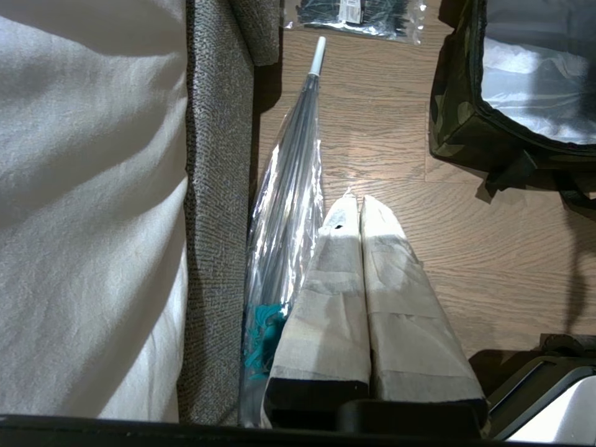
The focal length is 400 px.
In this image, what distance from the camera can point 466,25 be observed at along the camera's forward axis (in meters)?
0.520

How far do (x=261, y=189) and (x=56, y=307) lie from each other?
48.1 cm

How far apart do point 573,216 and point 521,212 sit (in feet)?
0.273

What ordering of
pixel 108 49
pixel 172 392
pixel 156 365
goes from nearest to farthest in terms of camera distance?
pixel 108 49 → pixel 156 365 → pixel 172 392

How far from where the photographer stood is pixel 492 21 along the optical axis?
611 mm

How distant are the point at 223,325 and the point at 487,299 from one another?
16.59 inches

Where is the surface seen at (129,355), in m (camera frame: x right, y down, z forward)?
(-0.095, 0.074, 0.229)

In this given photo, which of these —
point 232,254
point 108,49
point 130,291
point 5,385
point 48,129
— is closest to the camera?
point 5,385

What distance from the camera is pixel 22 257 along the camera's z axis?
0.525 feet

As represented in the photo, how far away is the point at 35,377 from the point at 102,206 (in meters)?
0.085

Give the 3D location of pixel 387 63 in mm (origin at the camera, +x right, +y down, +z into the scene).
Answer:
(150, -268, 664)

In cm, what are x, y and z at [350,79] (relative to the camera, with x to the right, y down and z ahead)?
(8.8, -24.1, 66.9)

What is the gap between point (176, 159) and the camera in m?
0.297

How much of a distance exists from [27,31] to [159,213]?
0.128 m

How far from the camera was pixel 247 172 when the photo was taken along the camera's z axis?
0.521 meters

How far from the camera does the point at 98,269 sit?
204 millimetres

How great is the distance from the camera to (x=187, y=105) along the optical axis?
328mm

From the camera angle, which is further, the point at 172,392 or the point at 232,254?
the point at 232,254

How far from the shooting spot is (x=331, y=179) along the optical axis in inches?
25.80

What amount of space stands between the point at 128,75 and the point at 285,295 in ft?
1.262

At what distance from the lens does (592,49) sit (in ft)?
2.042

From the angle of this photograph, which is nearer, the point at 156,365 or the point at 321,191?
the point at 156,365

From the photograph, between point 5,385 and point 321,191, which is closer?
point 5,385
